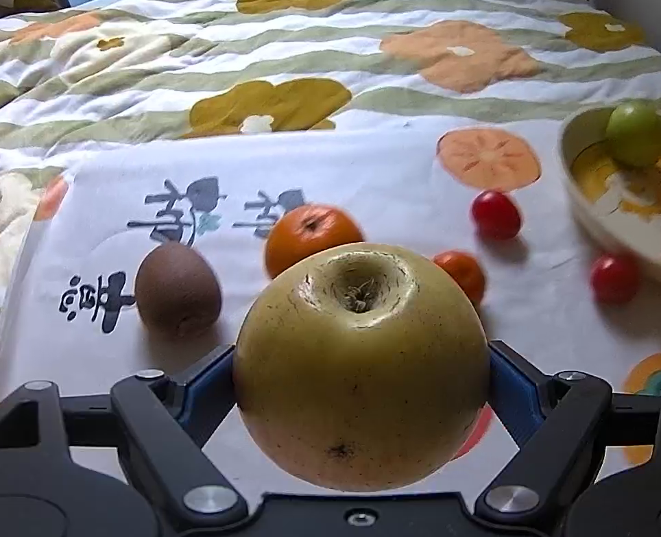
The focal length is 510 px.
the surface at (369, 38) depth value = 90.1 centimeters
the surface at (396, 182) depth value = 36.4 centimeters
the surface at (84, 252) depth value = 32.8 centimeters
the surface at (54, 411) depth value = 8.4 centimeters
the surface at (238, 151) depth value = 39.6 centimeters
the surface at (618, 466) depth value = 20.9 centimeters
